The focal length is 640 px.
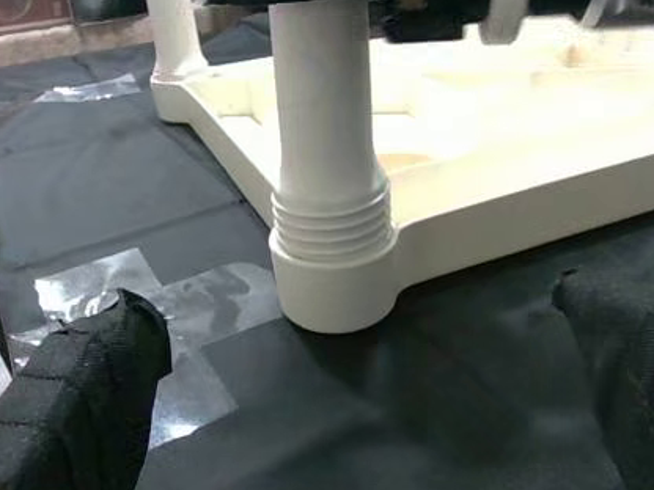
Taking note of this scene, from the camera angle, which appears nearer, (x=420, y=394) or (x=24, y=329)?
(x=420, y=394)

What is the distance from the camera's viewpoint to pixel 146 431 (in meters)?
0.093

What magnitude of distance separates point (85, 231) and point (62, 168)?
4.48 inches

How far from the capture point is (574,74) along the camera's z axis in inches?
18.66

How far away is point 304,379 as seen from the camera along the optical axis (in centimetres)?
24.7

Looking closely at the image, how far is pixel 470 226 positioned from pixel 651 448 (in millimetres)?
204

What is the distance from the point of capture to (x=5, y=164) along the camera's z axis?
48.1cm

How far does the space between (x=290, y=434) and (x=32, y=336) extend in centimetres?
13.5

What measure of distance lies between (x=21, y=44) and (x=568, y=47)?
87.5 cm

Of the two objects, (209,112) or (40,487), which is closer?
(40,487)

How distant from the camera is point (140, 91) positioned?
624mm

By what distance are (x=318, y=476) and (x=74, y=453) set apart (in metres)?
0.148

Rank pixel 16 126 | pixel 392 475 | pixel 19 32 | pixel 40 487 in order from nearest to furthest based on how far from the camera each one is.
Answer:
pixel 40 487
pixel 392 475
pixel 16 126
pixel 19 32

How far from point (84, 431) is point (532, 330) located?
218 millimetres

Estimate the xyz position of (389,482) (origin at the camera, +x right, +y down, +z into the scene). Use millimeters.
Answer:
(20, 76, 203)

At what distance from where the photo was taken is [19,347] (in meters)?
0.275

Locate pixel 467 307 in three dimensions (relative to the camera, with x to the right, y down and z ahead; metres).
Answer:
(0.061, 0.027, 0.277)

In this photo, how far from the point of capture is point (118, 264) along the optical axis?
33.6 cm

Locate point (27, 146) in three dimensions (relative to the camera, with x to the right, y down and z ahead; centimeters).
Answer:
(-24.1, -7.9, 51.1)

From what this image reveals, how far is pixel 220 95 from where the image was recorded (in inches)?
18.69

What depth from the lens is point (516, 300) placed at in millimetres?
277

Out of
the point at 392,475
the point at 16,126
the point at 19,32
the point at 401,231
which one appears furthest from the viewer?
the point at 19,32

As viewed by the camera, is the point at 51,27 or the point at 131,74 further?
the point at 51,27
